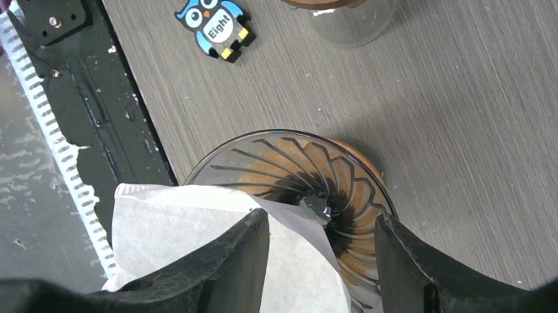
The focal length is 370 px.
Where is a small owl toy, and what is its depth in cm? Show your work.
Location: (212, 17)
Edge pixels: (198, 43), (234, 3)
Size in pixels = √((234 − 198)² + (43 − 3)²) = 54 px
Real size ≈ 5.1 cm
Depth = focal length × real size / size in pixels = 370 × 5.1 / 54 = 34.9 cm
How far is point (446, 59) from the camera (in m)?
0.327
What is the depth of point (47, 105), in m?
0.407
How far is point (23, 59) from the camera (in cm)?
40.3
